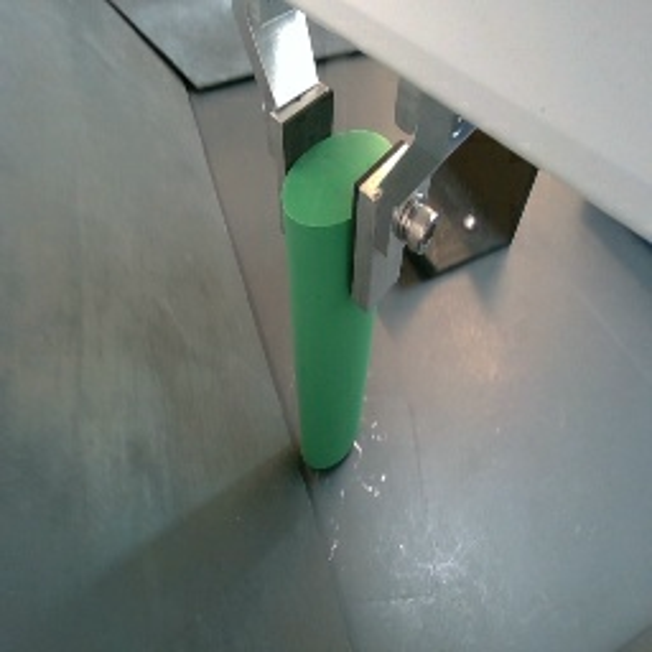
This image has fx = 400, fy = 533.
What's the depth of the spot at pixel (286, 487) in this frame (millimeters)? 223 millimeters
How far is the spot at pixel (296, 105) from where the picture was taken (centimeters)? 13.1 centimeters
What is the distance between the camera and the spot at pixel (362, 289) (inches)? 5.3 inches
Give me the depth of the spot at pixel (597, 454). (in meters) 0.252 meters
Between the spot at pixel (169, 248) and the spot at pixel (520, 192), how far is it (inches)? 10.4 inches
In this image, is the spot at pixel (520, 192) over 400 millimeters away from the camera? Nope
